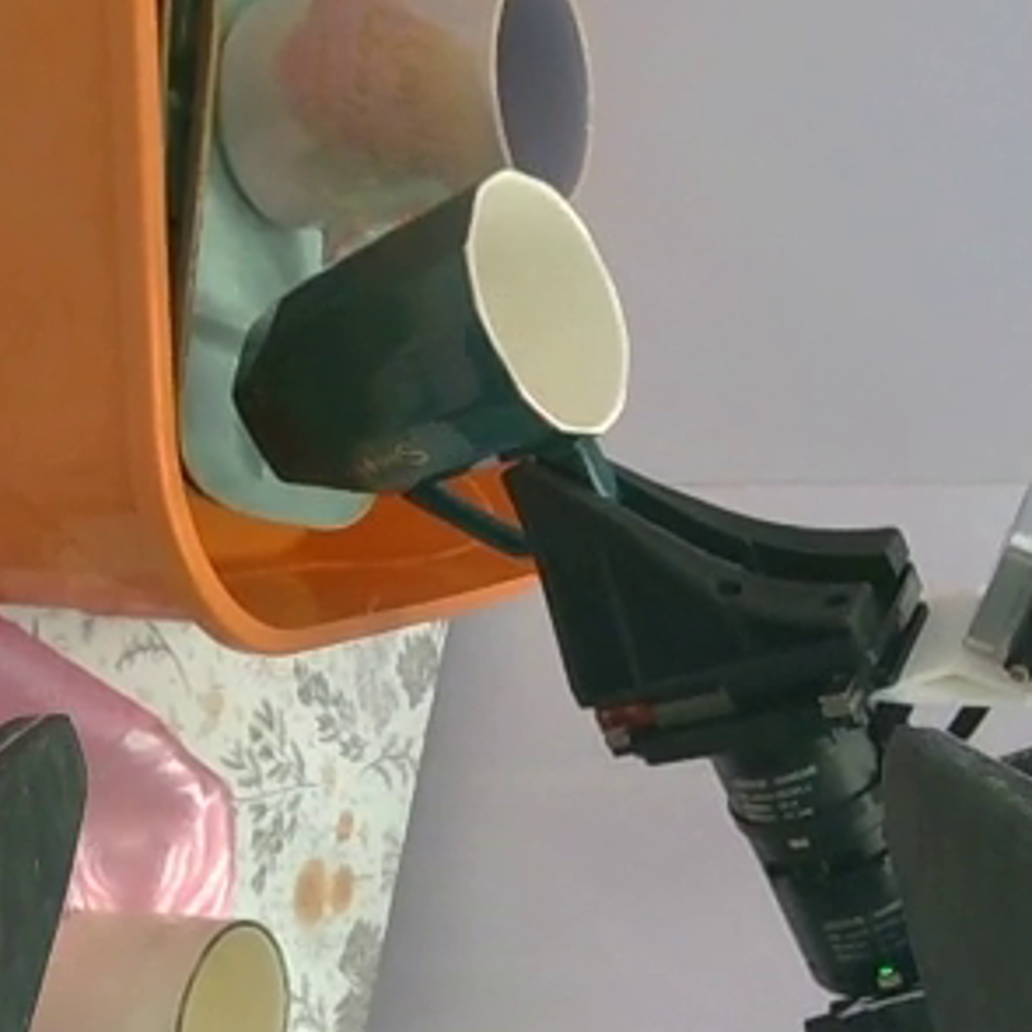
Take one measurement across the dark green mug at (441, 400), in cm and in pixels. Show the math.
Real size ≈ 11.8 cm
Endpoints: (308, 482), (616, 294)
Size in pixels = √((616 - 308)² + (482 - 294)²) = 361 px
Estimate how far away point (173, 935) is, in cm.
56.5
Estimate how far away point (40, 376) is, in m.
0.400
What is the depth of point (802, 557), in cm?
43.2
